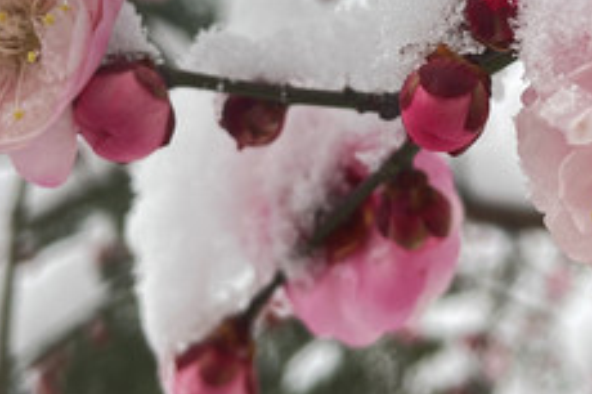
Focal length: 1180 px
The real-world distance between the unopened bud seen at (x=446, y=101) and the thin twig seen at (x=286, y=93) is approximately 16 mm.
